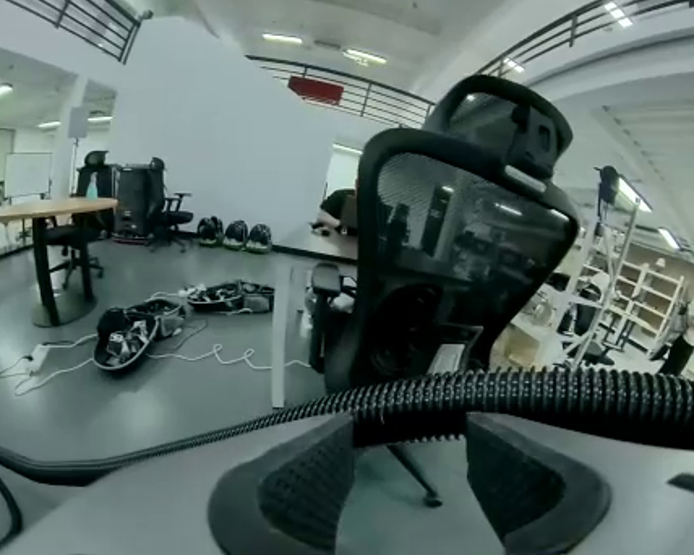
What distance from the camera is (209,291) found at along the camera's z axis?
193.2 cm

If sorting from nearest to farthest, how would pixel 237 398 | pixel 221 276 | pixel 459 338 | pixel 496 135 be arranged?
pixel 496 135, pixel 459 338, pixel 237 398, pixel 221 276

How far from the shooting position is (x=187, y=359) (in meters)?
1.30

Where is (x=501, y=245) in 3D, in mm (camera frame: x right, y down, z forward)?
(299, -67, 416)

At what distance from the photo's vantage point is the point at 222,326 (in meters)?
1.69

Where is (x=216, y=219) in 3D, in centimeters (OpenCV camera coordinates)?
(-197.9, -86.5, 363.5)

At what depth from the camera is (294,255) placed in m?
0.89

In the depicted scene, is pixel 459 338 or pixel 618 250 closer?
pixel 459 338

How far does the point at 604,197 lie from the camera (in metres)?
1.02

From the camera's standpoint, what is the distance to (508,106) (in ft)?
1.05

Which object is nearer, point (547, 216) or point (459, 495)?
point (547, 216)

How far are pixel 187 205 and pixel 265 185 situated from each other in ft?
3.97

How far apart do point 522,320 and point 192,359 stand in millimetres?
2409

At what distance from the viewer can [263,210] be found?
381.2 cm

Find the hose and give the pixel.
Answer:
[569,395]

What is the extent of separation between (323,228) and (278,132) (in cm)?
301.9

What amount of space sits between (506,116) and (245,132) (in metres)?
4.09

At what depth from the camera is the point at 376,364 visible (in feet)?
1.83
